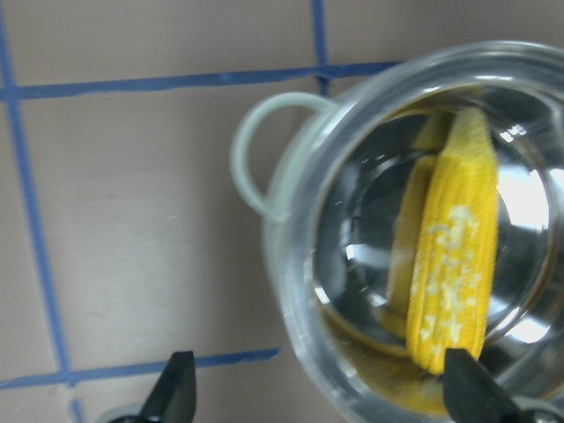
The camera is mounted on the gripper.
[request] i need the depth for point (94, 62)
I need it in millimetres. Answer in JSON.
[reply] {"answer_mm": 317}
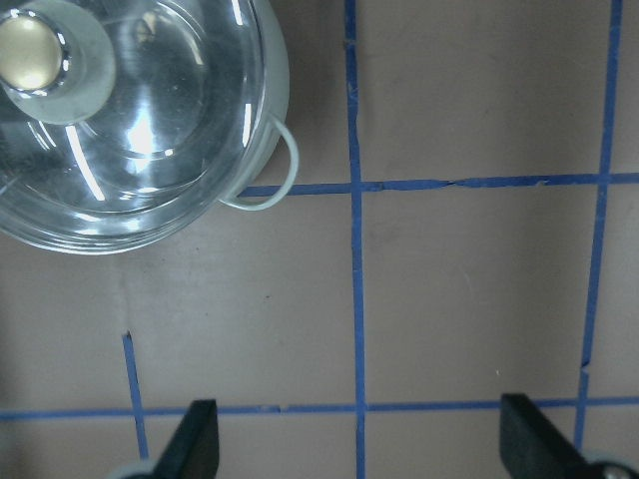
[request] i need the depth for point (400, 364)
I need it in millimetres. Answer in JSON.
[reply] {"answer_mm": 489}
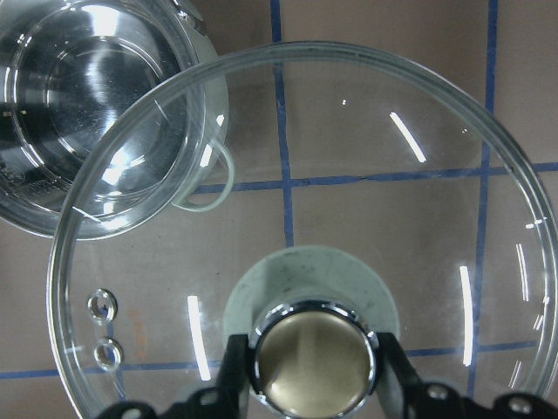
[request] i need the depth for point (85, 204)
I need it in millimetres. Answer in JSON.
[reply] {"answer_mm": 192}
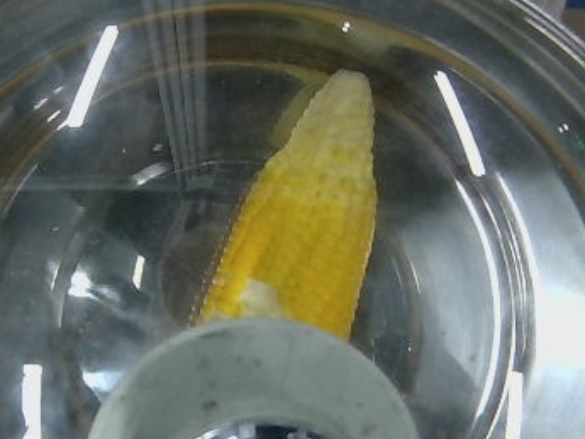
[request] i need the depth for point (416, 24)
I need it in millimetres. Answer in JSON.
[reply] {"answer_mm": 206}
